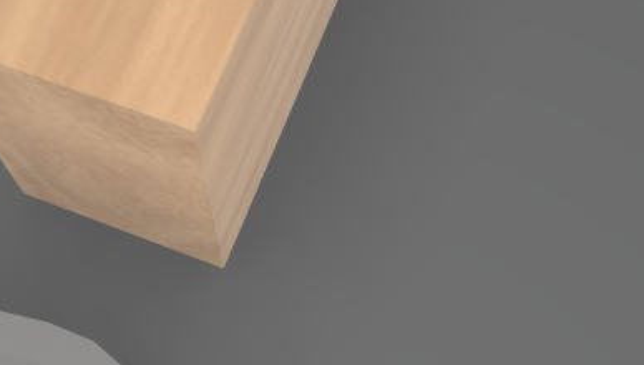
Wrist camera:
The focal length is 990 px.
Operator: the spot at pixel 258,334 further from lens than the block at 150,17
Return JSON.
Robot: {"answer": true}
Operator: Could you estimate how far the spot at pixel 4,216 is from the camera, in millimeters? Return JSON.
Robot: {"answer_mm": 205}
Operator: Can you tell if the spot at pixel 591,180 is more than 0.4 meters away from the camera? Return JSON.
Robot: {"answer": false}
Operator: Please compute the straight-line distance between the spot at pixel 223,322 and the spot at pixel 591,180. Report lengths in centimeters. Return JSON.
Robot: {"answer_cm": 8.1}
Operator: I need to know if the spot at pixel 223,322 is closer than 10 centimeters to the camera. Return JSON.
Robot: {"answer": false}
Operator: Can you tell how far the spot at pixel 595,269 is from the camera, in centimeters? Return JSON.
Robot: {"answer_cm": 20.5}
